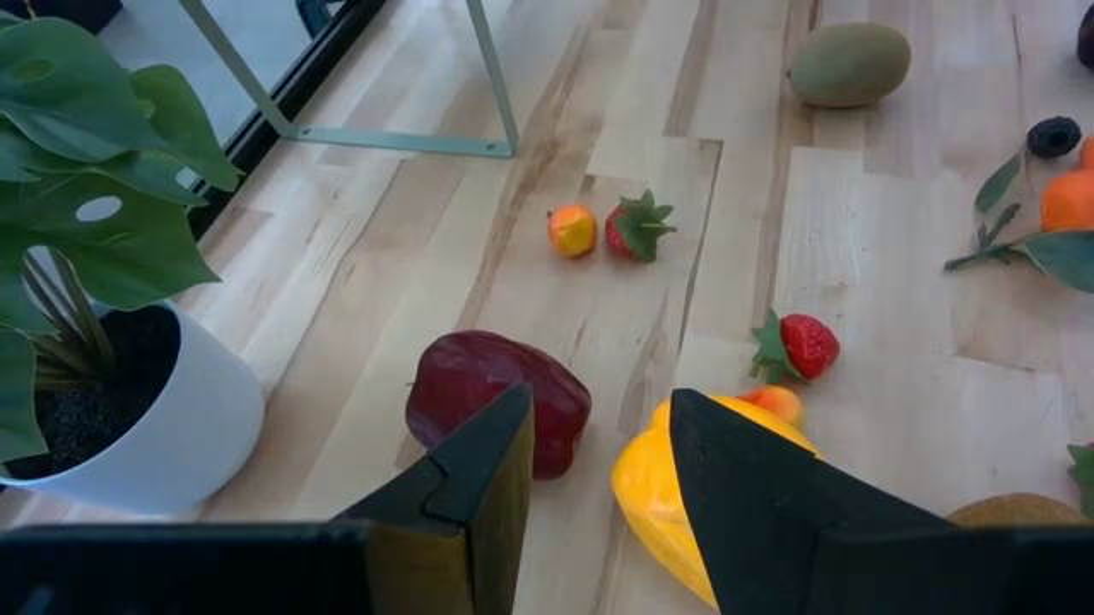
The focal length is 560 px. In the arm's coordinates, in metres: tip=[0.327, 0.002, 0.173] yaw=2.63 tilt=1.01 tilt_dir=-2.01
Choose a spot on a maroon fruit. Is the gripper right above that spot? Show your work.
Maroon fruit: at (464, 381)
Spot straight below the gripper: (621, 586)
Offset right in the picture ≈ -0.060 m
Offset up in the picture ≈ 0.071 m
Picture right, in the arm's axes = (cos(yaw), sin(yaw)) = (cos(2.63), sin(2.63)) = (-0.872, 0.490)
Picture up, in the arm's axes = (-sin(yaw), cos(yaw)) = (-0.490, -0.872)
Move = offset right · picture right + offset up · picture up = -0.060 · (-0.872, 0.490) + 0.071 · (-0.490, -0.872) = (0.018, -0.091) m
New position = tip + move = (0.327, 0.002) + (0.018, -0.091) = (0.345, -0.089) m
Length of the move = √(0.018² + (-0.091)²) = 0.093 m
Lined up (within 0.02 m)? 0.093 ≥ 0.02, so no
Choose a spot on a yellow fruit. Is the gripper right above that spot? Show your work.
Yellow fruit: at (655, 486)
Spot straight below the gripper: (621, 586)
Offset right in the picture ≈ 0.016 m
Offset up in the picture ≈ 0.021 m
Picture right, in the arm's axes = (cos(yaw), sin(yaw)) = (cos(2.63), sin(2.63)) = (-0.872, 0.490)
Picture up, in the arm's axes = (-sin(yaw), cos(yaw)) = (-0.490, -0.872)
Move = offset right · picture right + offset up · picture up = 0.016 · (-0.872, 0.490) + 0.021 · (-0.490, -0.872) = (-0.024, -0.010) m
New position = tip + move = (0.327, 0.002) + (-0.024, -0.010) = (0.303, -0.008) m
Length of the move = √((-0.024)² + (-0.010)²) = 0.026 m
Lined up (within 0.02 m)? 0.026 ≥ 0.02, so no
